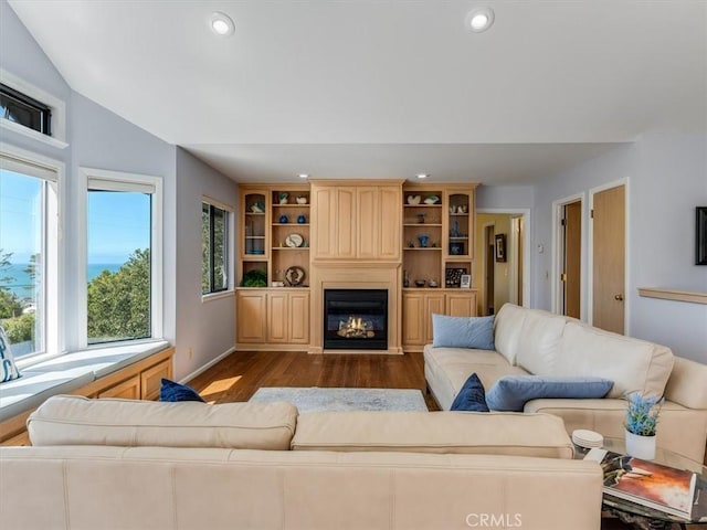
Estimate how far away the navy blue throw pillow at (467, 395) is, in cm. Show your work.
Edges: (449, 408), (488, 408)
Real span ~ 15.3 cm
Span in the image = 488 - 449 = 39 px
Focal length ~ 360 px
Depth = focal length * real span / span in the image = 360 * 15.3 / 39 = 141.2 cm
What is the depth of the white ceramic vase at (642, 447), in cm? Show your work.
Edges: (625, 445), (656, 445)
Real span ~ 11.7 cm
Span in the image = 656 - 625 = 31 px
Depth = focal length * real span / span in the image = 360 * 11.7 / 31 = 135.9 cm
